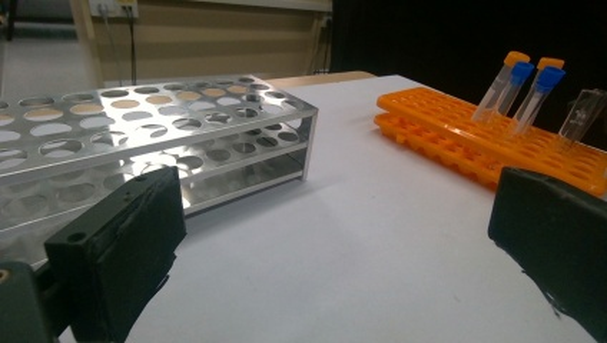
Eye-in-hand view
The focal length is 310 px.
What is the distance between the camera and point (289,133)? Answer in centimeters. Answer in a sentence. Seen from the camera, point (289,133) lies at a depth of 28.4 centimeters.
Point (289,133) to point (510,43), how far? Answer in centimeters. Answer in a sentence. Between point (289,133) and point (510,43), the distance is 112.5 centimeters.
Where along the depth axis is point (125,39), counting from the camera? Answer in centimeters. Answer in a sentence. Measured from the camera, point (125,39) is 134.0 centimeters away.
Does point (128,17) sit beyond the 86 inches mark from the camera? No
